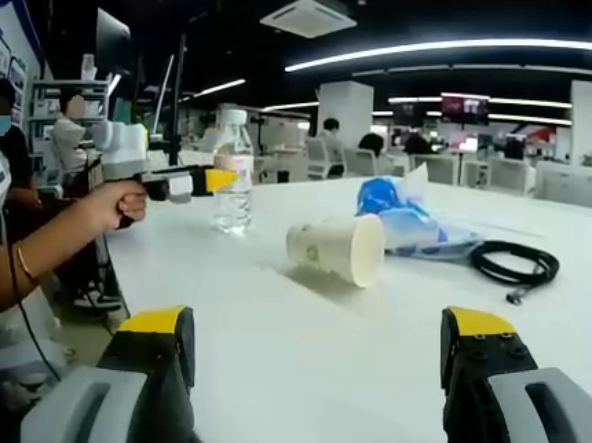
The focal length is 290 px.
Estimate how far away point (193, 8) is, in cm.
75.2
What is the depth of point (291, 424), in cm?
11.4
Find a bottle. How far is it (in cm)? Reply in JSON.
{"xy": [234, 153], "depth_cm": 40.5}
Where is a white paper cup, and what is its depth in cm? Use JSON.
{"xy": [344, 246], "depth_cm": 27.0}
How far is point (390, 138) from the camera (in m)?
5.06
